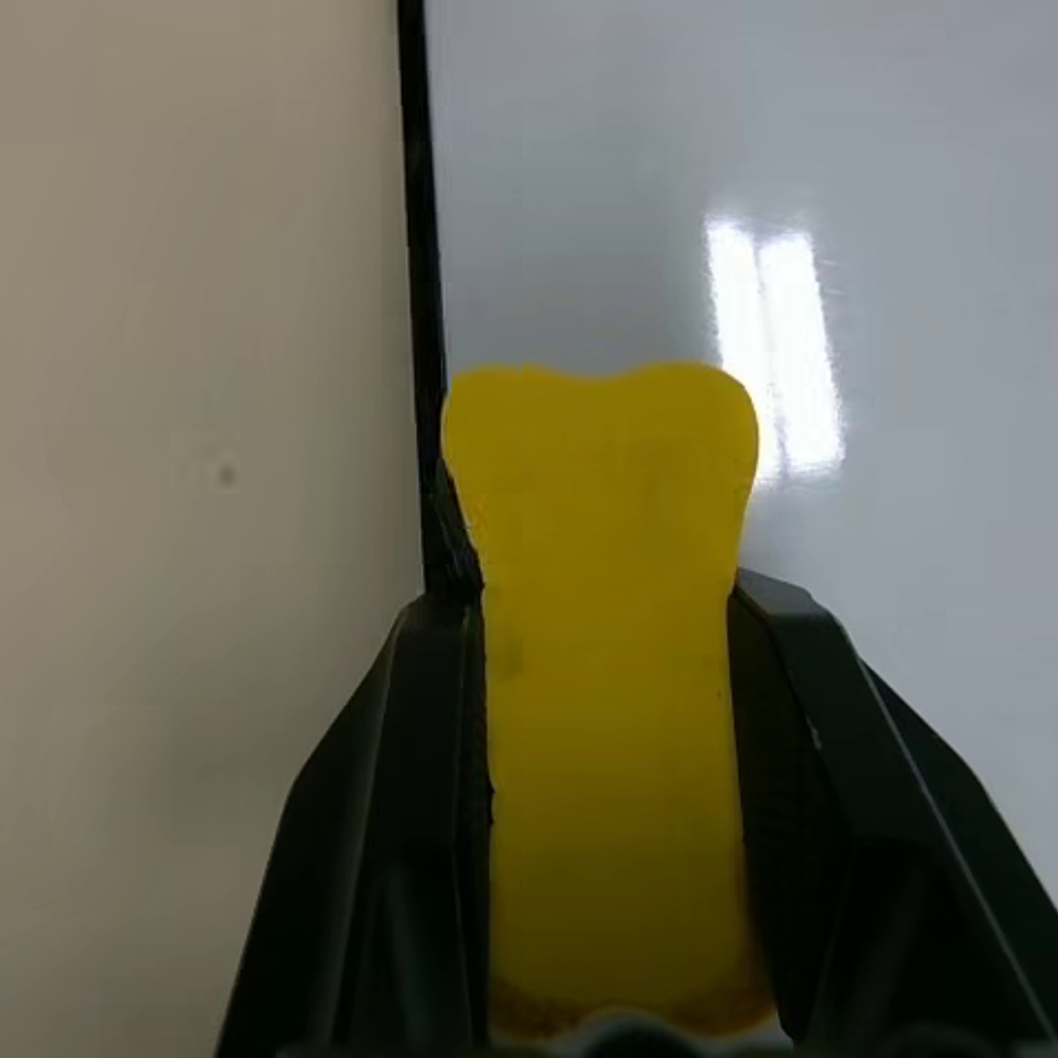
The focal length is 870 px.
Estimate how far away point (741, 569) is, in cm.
8.9
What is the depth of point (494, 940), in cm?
7.2
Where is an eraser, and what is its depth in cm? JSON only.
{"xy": [607, 664], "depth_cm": 8.2}
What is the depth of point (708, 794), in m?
0.077
